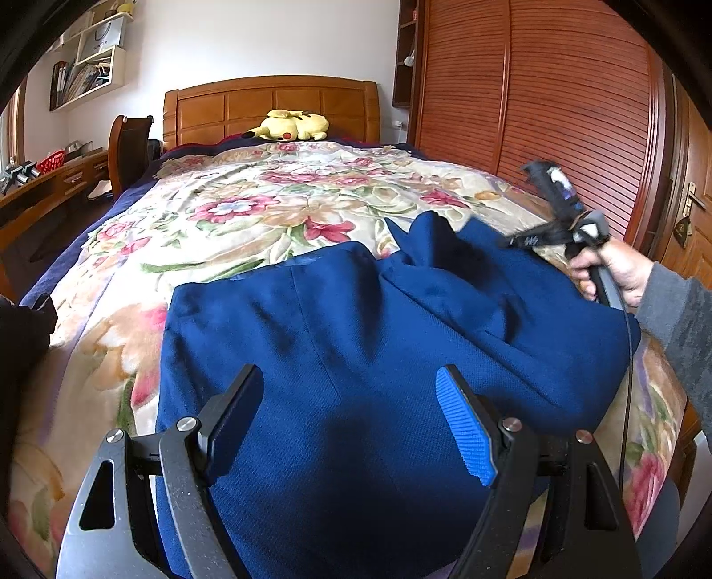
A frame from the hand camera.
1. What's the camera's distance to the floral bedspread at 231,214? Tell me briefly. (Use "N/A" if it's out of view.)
It's roughly 50.4 centimeters from the lens.
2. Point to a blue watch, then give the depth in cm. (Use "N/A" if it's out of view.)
N/A
